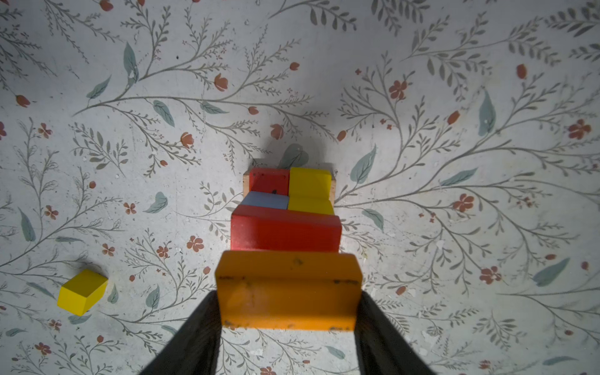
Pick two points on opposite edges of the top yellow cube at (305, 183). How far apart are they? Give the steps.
Physical size ≈ 3.0 cm
Edge pixels: (289, 182), (330, 185)
Size in pixels = √((330 − 289)² + (185 − 182)²) = 41 px
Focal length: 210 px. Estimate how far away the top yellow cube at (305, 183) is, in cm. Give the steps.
Depth = focal length × physical size ÷ size in pixels = 210 × 3.0 ÷ 41 = 15.4 cm
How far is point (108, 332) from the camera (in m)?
0.244
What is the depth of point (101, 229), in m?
0.208
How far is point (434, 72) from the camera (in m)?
0.154
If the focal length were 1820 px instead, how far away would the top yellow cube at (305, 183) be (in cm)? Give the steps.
Depth = focal length × physical size ÷ size in pixels = 1820 × 3.0 ÷ 41 = 133.2 cm
